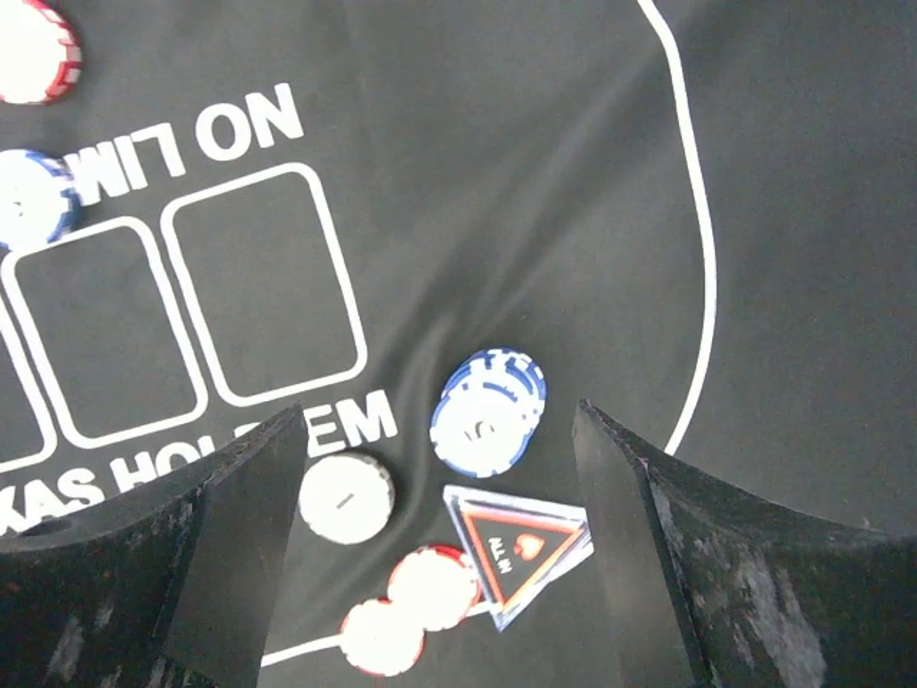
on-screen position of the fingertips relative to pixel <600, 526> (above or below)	above
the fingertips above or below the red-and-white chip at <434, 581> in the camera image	above
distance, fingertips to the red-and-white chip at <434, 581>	5.5 inches
